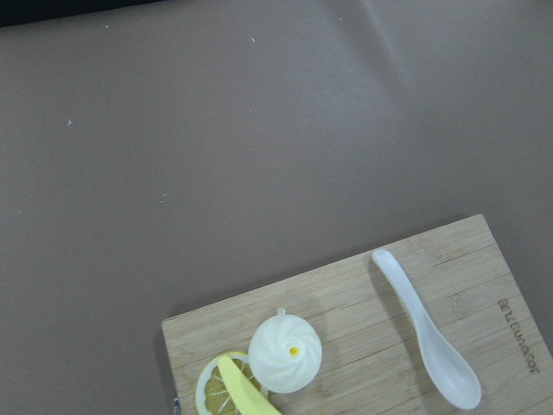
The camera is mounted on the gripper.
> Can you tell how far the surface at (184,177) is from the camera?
Roughly 39.7 cm from the viewpoint.
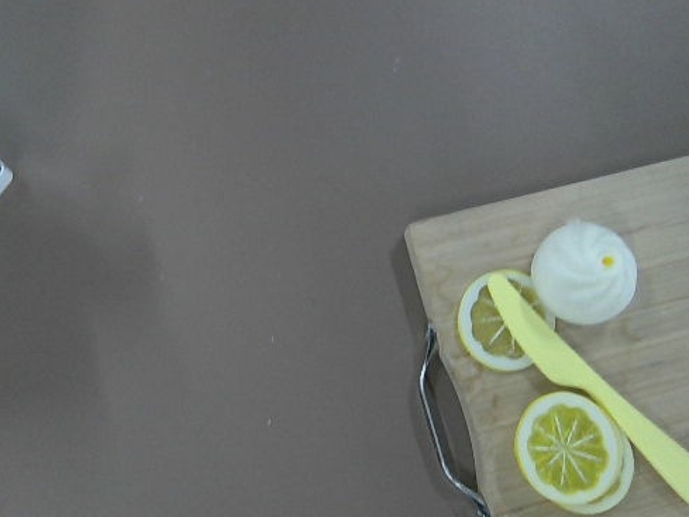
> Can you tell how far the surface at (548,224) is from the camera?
Roughly 41.7 cm from the viewpoint.
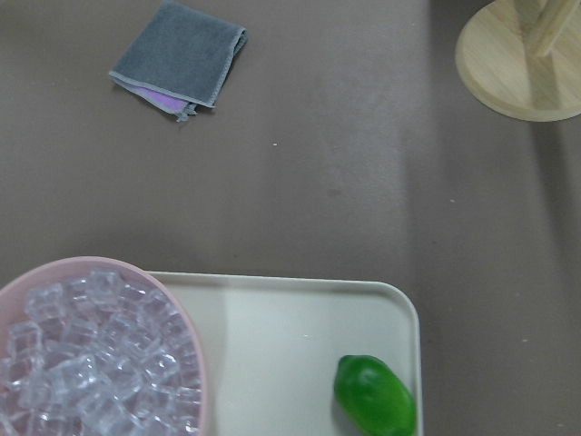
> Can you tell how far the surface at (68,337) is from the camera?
Roughly 33.0 cm from the viewpoint.
